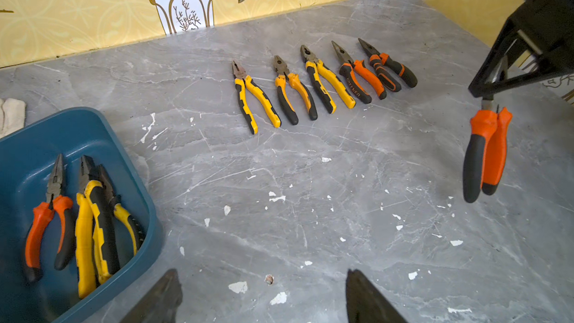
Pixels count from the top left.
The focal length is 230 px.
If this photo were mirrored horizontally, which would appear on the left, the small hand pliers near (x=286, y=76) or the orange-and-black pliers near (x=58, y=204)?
The small hand pliers
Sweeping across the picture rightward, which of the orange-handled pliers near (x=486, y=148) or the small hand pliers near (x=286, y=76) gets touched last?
The orange-handled pliers
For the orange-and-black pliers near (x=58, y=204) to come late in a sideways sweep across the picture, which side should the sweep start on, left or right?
Right
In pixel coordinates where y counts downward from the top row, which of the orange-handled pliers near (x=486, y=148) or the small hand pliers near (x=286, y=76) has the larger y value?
The orange-handled pliers
